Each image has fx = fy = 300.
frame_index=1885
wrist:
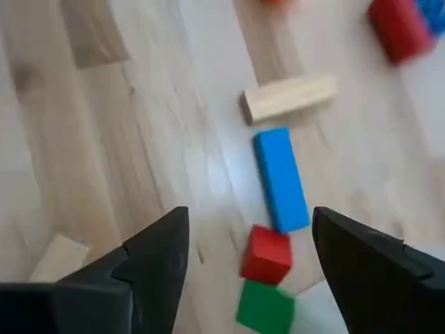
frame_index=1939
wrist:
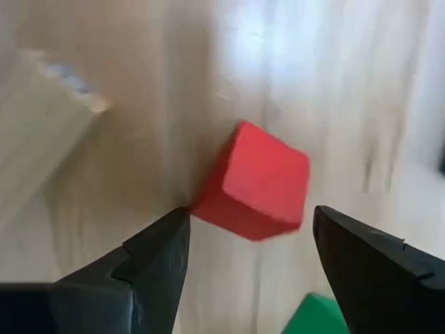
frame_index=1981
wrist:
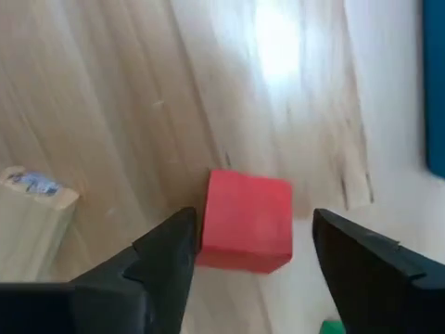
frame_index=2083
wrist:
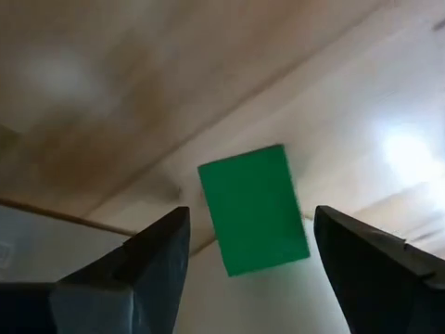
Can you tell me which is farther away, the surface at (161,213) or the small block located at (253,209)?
the surface at (161,213)

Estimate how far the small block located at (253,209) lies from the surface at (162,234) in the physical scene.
3.3 centimeters

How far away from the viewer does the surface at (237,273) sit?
10.3 centimeters

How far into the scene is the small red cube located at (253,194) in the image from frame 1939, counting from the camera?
9.2 centimeters

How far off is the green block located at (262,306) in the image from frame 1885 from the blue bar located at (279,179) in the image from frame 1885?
8.9 centimeters

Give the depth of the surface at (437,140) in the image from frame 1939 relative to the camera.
11.8 centimeters

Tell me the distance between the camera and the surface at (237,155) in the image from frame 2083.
10.3 centimeters

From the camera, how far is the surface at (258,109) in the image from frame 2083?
8.9 centimeters

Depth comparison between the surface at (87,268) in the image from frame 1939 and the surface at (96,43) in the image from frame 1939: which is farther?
the surface at (96,43) in the image from frame 1939

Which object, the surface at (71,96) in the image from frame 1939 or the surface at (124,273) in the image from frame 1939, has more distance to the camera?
the surface at (71,96) in the image from frame 1939

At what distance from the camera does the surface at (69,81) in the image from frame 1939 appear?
9.1 centimeters

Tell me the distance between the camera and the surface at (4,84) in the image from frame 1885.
20.9 centimeters

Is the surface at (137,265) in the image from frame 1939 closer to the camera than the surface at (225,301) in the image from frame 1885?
yes

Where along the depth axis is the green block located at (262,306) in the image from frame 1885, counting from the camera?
20.5 centimeters

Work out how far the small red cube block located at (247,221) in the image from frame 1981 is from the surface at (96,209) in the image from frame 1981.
5.7 centimeters

